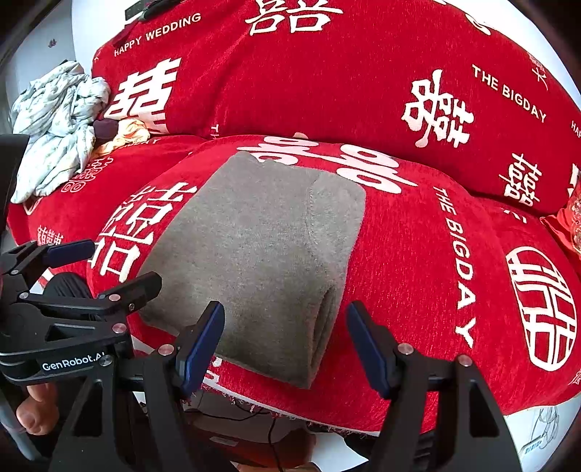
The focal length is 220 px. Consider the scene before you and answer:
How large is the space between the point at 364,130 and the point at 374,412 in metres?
0.538

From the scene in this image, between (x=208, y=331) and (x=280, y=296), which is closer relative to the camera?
(x=208, y=331)

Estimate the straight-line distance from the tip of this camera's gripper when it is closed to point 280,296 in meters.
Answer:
0.046

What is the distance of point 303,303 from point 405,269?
0.486 ft

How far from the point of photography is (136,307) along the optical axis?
0.107 m

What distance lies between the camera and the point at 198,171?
0.398 meters

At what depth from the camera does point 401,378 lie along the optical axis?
0.208 ft

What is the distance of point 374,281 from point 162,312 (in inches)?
8.55

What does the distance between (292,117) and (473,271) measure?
503 mm

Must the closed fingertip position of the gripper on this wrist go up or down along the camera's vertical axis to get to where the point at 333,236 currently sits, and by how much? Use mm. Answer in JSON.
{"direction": "up", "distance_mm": 47}

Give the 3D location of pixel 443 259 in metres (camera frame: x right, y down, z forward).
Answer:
(0.213, 0.015, 0.245)

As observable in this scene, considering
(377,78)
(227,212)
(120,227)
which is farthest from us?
(377,78)

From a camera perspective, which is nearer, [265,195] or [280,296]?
[280,296]

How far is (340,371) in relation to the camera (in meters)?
0.190

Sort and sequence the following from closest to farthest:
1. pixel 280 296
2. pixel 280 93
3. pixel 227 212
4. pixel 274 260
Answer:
pixel 280 296, pixel 274 260, pixel 227 212, pixel 280 93

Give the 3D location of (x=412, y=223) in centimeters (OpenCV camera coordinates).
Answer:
(18.8, -3.6, 29.1)

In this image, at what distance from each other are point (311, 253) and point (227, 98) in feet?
1.755

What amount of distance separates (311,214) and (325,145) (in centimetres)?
35.5

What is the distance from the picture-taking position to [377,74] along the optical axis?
356 millimetres

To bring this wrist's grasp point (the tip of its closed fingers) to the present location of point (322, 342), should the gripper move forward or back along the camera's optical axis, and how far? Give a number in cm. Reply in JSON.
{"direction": "forward", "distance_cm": 3.3}

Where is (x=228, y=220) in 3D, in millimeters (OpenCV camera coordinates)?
(-61, -29, 232)

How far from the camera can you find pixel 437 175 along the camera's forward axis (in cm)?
43.8

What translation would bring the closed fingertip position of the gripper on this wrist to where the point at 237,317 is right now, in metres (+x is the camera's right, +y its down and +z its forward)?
(-0.039, 0.019, 0.040)

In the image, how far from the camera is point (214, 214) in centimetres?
23.7

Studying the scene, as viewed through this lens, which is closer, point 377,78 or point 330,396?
point 330,396

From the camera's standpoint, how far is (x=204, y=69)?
458 millimetres

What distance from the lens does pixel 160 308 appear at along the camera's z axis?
6.73 inches
